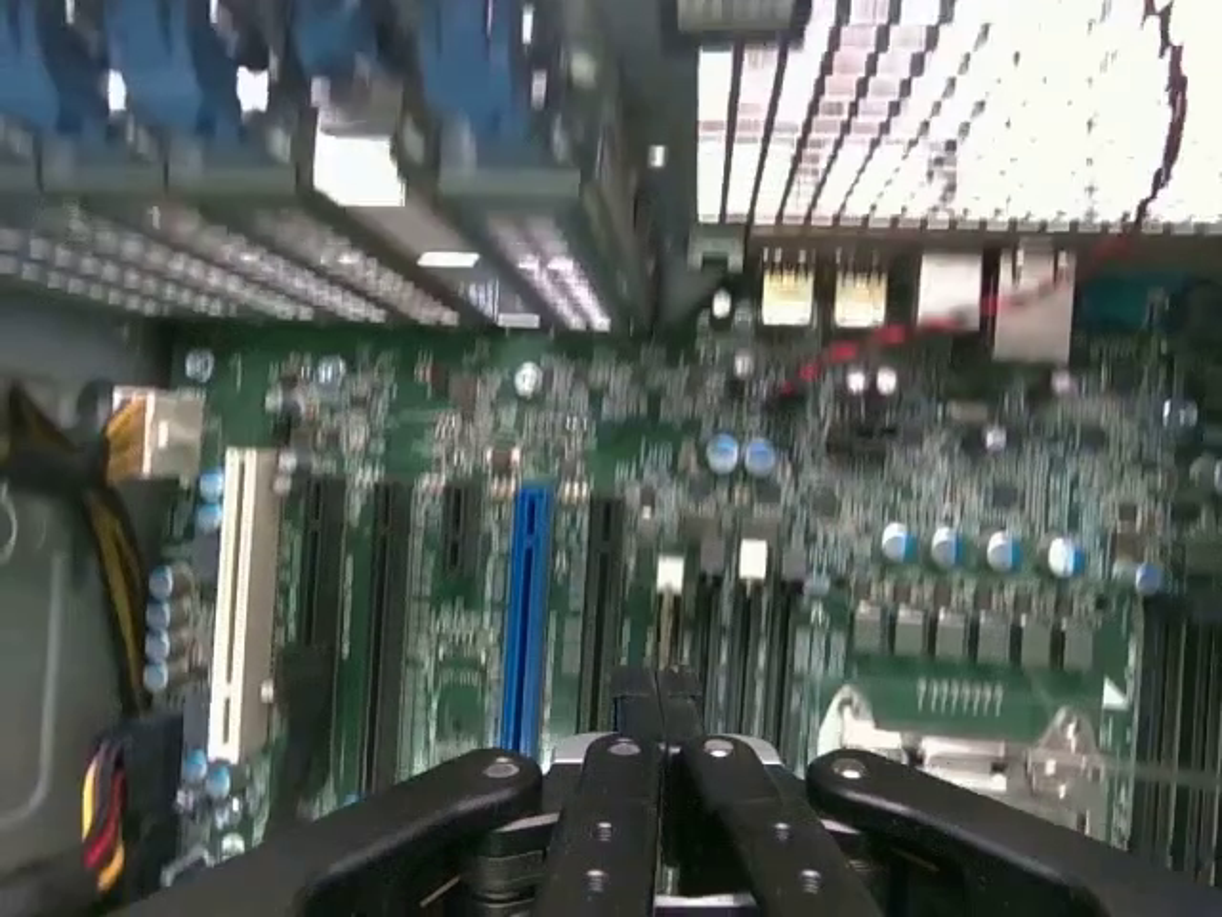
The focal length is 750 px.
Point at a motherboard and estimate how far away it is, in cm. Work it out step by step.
Location: (913, 562)
Opposite edges: (156, 598), (1198, 584)
Apparent size = sqrt((1198 - 156)^2 + (598 - 584)^2) = 1042 px
True size: about 28.1 cm
Distance = focal length * true size / apparent size = 750 * 28.1 / 1042 = 20.2 cm
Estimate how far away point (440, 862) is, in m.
0.090
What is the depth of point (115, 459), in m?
0.192
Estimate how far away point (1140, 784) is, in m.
0.192
